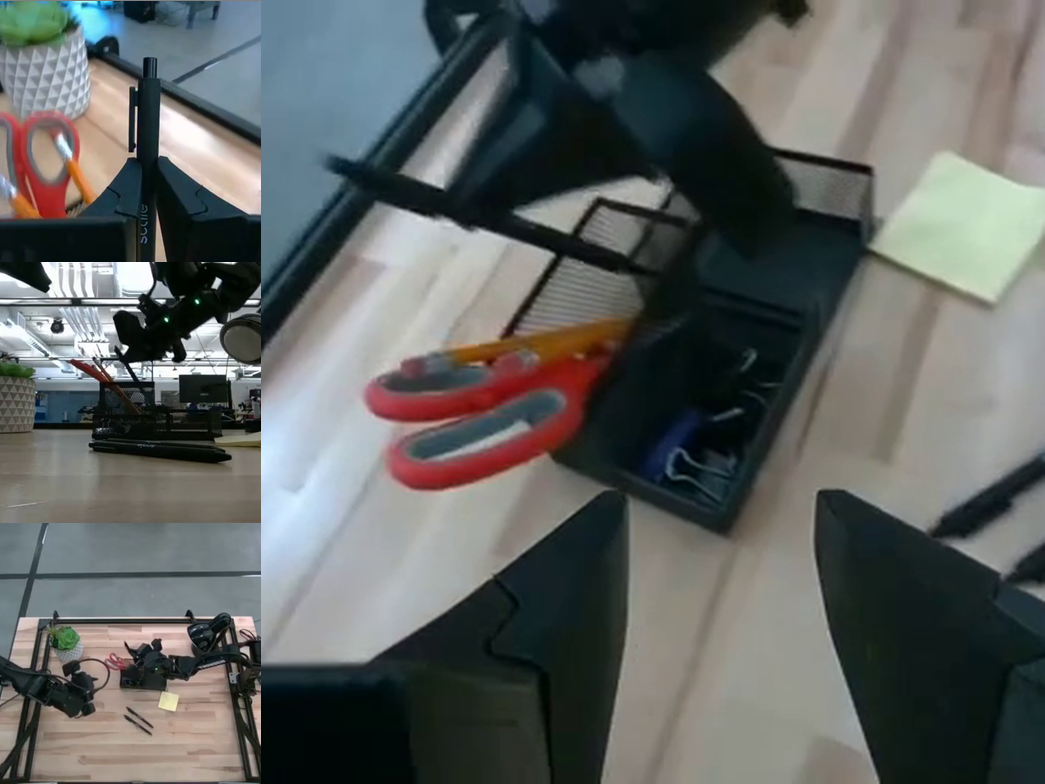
Q: Align with the red-handled scissors at x=553, y=395: left or right?
1. right 2. left
A: 2. left
Q: Project the fingertip-to-red-handled scissors at x=553, y=395 vector onto the approach axis: how long is it?
1. 3.8 inches 2. 2.3 inches 3. 9.9 inches 4. 6.1 inches
A: 4. 6.1 inches
